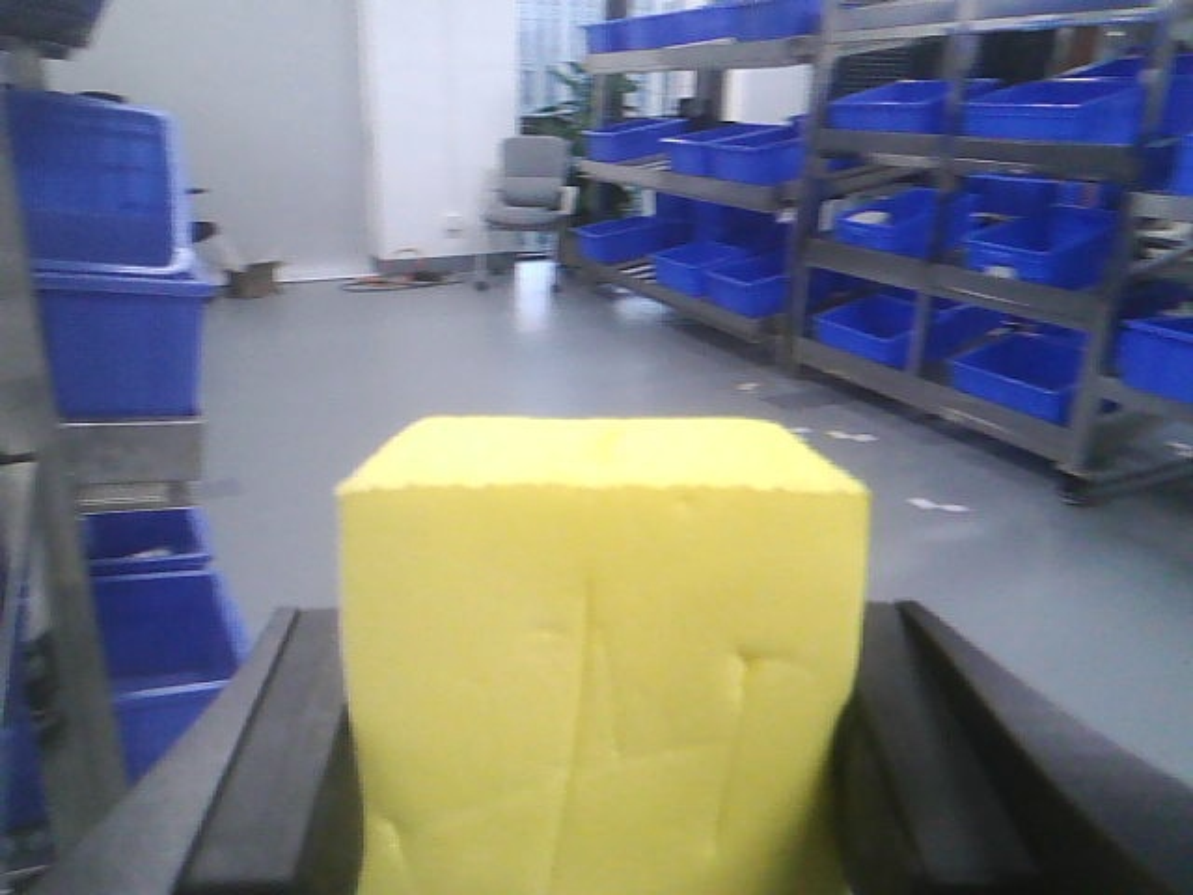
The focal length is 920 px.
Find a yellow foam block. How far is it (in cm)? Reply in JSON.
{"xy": [601, 653], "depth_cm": 8.6}
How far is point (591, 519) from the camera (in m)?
0.084
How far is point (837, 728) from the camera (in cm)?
9.1
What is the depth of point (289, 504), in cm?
237.3
